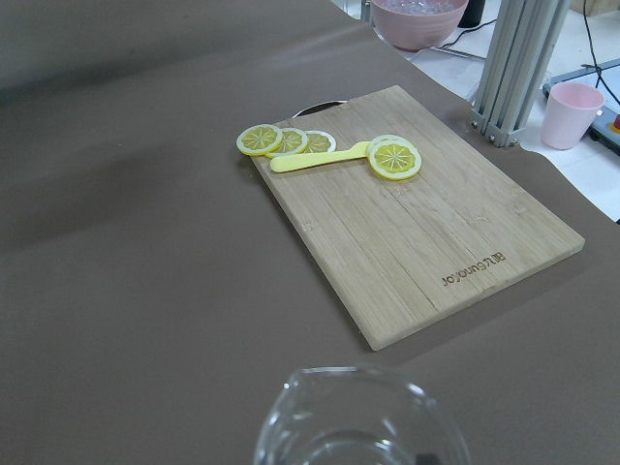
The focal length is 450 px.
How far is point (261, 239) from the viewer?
1.548 ft

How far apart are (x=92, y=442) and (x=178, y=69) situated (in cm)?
57.0

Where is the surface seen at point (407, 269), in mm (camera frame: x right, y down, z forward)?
(90, 36, 418)

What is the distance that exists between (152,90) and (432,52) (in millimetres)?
539

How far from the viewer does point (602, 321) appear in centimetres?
39.4

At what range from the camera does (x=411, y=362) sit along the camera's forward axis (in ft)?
1.229

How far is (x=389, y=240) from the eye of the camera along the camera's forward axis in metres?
0.442

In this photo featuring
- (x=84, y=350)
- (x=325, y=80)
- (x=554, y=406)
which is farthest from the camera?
(x=325, y=80)

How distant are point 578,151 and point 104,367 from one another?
28.54 inches

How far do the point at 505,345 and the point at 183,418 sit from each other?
10.71 inches

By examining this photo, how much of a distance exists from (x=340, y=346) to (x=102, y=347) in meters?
0.209

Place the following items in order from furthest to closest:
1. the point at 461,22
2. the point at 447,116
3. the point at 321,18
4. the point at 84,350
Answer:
the point at 461,22 → the point at 321,18 → the point at 447,116 → the point at 84,350

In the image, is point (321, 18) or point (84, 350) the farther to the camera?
point (321, 18)

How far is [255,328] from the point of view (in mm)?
401

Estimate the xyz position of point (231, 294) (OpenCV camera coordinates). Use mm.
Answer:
(-76, 60, 427)

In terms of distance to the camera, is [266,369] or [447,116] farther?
[447,116]

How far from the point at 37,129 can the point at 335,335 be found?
517 mm

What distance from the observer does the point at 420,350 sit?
38.2 centimetres

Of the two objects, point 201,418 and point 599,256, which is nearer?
point 201,418

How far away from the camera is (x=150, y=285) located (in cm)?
43.7

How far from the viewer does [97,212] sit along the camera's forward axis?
50.7 cm

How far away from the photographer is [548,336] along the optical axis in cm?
38.7

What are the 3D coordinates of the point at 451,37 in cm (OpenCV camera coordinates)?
(30.5, -42.0, 96.9)
